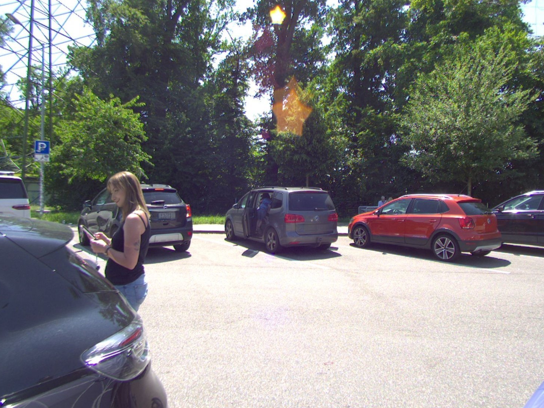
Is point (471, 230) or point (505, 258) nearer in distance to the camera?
point (471, 230)

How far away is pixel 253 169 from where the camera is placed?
1075 inches

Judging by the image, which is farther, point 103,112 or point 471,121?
point 103,112

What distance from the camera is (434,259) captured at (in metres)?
8.46

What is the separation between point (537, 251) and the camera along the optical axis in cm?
969

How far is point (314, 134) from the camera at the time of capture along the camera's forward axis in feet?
61.1

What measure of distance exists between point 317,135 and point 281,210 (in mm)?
9624

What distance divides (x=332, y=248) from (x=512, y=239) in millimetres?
4776

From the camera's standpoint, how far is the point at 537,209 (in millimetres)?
9461

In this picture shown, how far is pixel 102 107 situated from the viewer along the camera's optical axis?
62.6ft

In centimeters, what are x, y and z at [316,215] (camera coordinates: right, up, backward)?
(107, -27, -897)

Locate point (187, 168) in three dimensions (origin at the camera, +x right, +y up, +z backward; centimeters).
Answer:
(-611, 251, -2659)

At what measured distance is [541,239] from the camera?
9.38m

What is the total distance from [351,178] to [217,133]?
10884 millimetres

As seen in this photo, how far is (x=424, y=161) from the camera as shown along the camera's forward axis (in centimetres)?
2157

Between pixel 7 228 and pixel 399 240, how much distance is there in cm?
880

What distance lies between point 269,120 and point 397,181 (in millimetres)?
10724

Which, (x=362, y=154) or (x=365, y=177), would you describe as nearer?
(x=365, y=177)

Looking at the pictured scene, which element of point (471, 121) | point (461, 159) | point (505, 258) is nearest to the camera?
point (505, 258)

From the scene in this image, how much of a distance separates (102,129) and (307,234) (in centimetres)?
1469

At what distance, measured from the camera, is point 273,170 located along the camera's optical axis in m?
29.6

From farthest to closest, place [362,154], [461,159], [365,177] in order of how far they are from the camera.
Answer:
[362,154]
[365,177]
[461,159]

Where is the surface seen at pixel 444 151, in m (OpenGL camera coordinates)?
(8.25, 2.41, -17.74)
